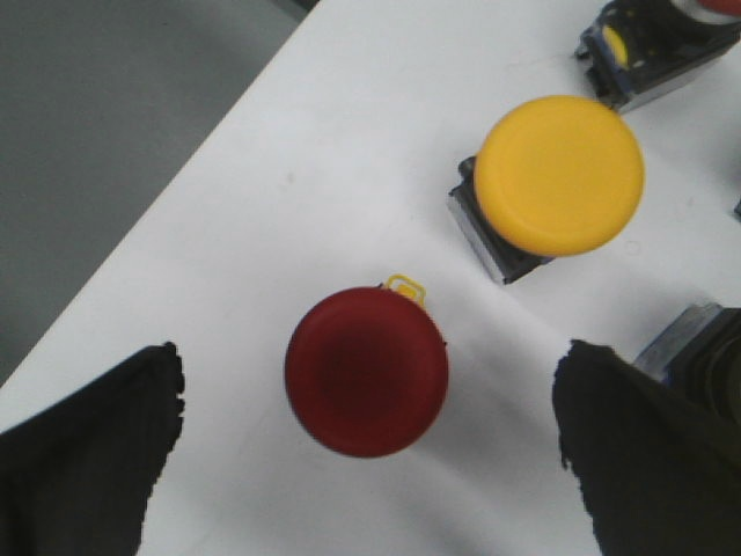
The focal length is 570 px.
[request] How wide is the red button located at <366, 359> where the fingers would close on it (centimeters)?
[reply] 3.8 cm
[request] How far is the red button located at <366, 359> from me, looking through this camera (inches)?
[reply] 5.1 in
